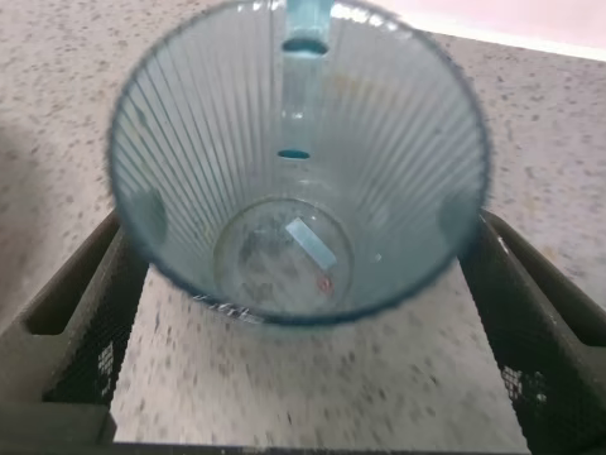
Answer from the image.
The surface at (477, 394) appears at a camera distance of eighteen centimetres.
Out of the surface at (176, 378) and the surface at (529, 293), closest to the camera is the surface at (529, 293).
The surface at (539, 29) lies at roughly twenty-four centimetres from the camera.
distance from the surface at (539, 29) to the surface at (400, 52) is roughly eighteen centimetres
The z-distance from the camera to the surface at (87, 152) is twenty-one centimetres.
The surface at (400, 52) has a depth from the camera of eleven centimetres.
